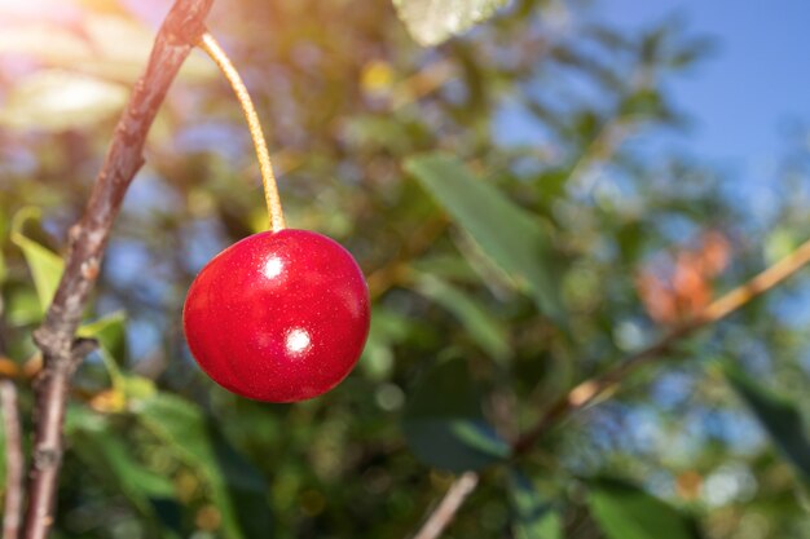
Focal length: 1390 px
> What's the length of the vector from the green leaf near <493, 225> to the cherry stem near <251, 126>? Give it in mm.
103
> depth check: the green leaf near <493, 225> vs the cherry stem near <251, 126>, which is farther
green leaf
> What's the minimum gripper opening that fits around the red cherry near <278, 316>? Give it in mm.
18
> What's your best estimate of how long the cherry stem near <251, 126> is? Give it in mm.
20
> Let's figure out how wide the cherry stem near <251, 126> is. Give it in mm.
1
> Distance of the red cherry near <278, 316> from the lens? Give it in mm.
141
